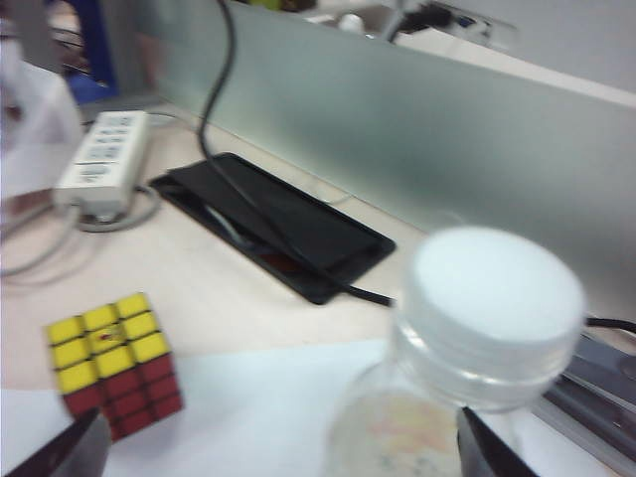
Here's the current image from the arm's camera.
Should the jaws be shifted right to match up with the colourful cube at column 111, row 357? Answer: No
depth from camera for the colourful cube at column 111, row 357
A rough figure will do. Reply in plain English. Answer: It's roughly 0.25 m from the lens.
What is the lateral distance, with direction, from the gripper tips to the power strip at column 97, row 181? A rough figure will do. Reply in plain English. Answer: Just about 0.21 m left.
After going 0.4 m forward, am I still short of the power strip at column 97, row 181? Answer: No
